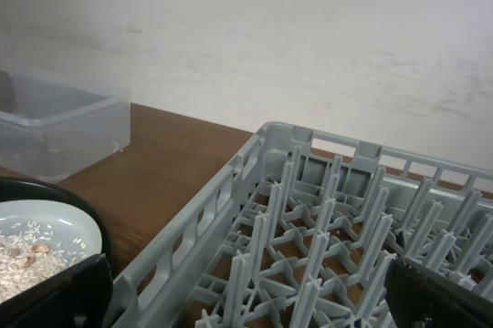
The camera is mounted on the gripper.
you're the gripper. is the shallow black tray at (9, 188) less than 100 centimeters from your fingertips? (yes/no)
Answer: Yes.
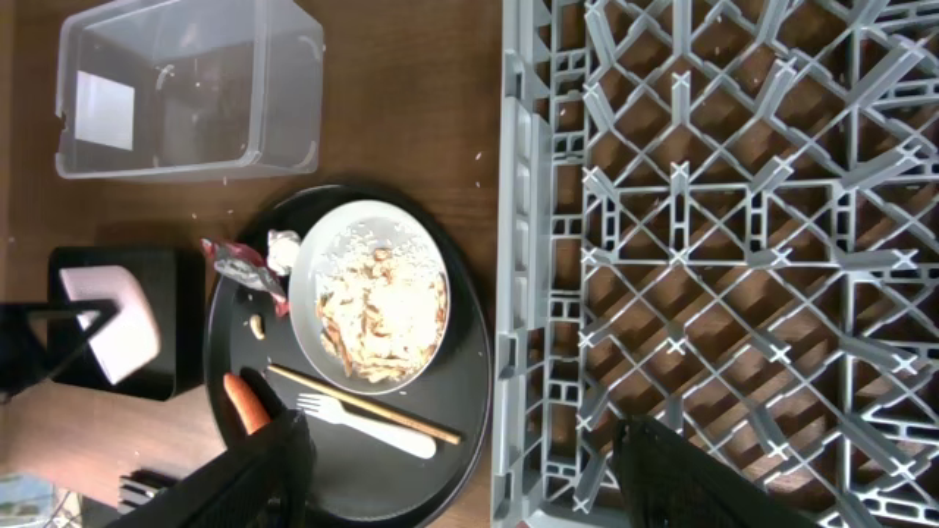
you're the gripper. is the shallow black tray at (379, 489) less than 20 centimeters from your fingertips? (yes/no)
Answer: No.
